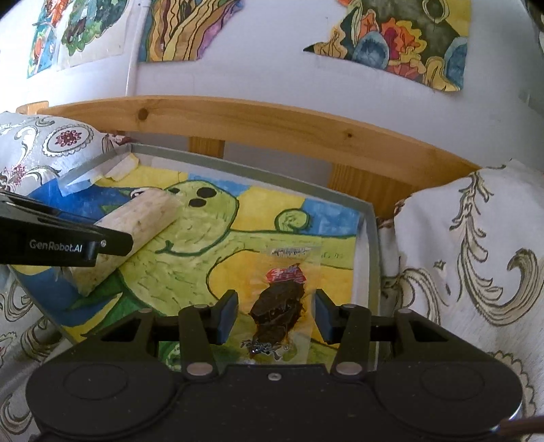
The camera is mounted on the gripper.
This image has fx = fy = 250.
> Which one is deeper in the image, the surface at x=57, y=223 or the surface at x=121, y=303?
The surface at x=121, y=303 sits farther back.
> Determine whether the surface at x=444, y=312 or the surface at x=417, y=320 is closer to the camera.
It looks like the surface at x=417, y=320 is nearer.
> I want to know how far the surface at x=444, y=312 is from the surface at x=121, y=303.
Approximately 22.1 centimeters.
